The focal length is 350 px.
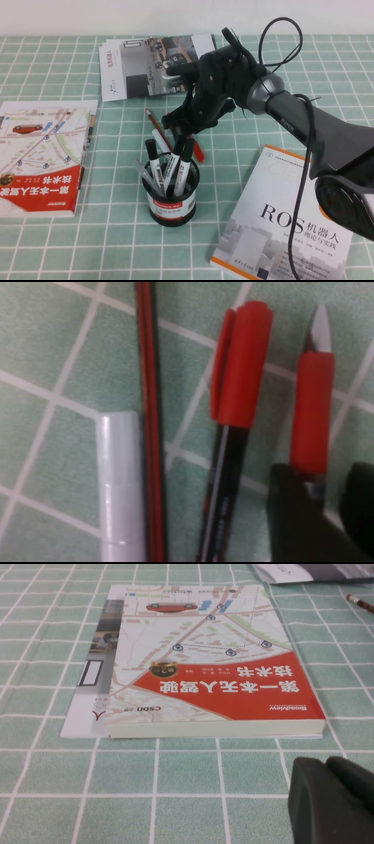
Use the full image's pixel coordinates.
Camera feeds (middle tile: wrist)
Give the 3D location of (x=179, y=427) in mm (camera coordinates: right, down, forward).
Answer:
(-1, 1, 132)

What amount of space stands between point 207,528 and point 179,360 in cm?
6.2

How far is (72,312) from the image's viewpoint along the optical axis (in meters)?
0.136

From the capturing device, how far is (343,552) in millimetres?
65

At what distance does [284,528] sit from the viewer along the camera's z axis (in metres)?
0.076

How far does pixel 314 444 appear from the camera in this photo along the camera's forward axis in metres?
0.107

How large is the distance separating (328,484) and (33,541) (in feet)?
0.375

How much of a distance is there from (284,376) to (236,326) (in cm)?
2.6

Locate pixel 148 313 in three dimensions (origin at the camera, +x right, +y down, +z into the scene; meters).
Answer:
(-0.012, -0.041, 0.128)

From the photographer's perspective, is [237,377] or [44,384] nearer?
[237,377]

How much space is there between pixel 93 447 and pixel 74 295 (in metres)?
0.059

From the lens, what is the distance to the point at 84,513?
137 mm

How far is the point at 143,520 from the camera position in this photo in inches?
4.97

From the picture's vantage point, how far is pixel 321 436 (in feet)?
0.361

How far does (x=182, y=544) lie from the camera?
13.4cm
